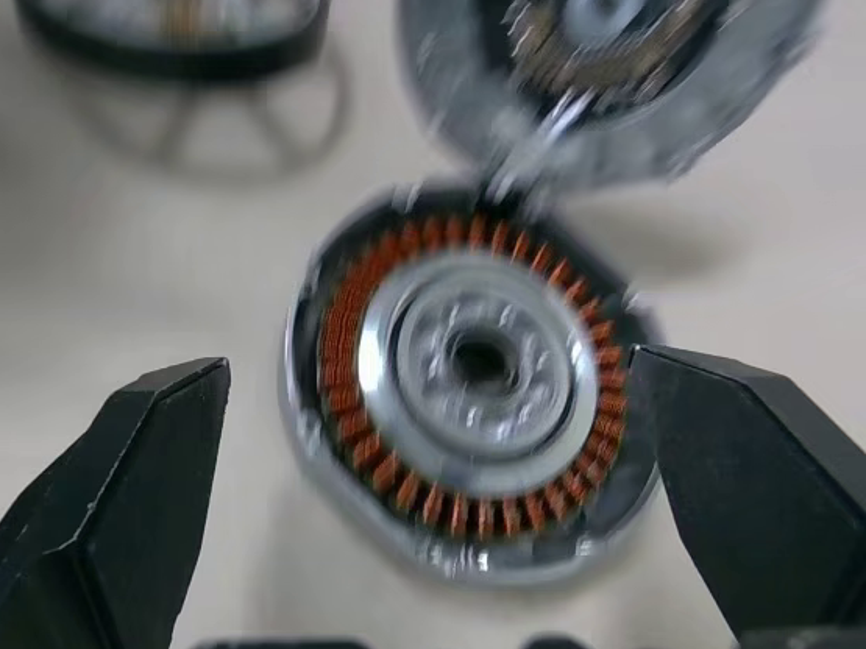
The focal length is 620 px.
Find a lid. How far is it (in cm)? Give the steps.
Pixel: (579, 60)
Opposite edges: (408, 64), (791, 64)
Size in pixels = 791 - 408 = 383 px
Real size ≈ 8.8 cm
Distance from the camera = focal length * real size / size in pixels = 620 * 8.8 / 383 = 14.2 cm
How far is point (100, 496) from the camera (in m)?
0.063
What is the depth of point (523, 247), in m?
0.161
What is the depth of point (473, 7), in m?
0.133
